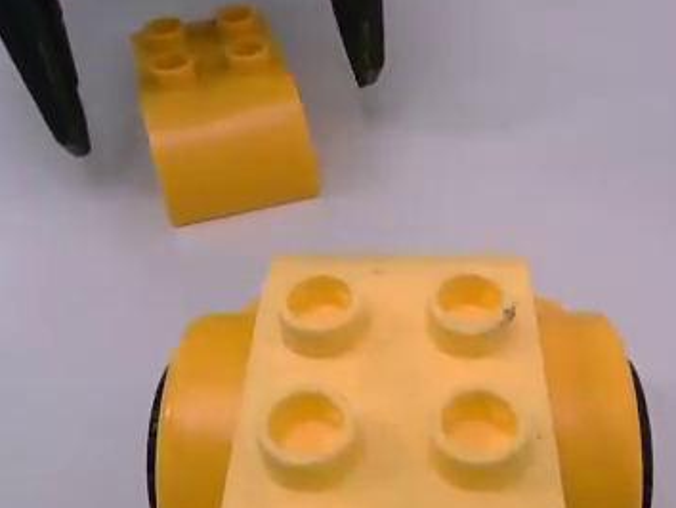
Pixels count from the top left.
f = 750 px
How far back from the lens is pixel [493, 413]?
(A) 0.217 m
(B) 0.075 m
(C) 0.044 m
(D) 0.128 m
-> (B)
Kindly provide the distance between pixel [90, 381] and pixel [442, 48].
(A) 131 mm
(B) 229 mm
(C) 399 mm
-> (A)
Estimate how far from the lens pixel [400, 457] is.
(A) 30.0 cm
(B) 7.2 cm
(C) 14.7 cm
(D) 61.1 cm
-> (B)
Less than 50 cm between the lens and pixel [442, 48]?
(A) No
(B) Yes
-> (B)
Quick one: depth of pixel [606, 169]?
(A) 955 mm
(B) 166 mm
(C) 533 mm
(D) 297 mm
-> (B)
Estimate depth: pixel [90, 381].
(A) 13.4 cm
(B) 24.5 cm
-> (A)
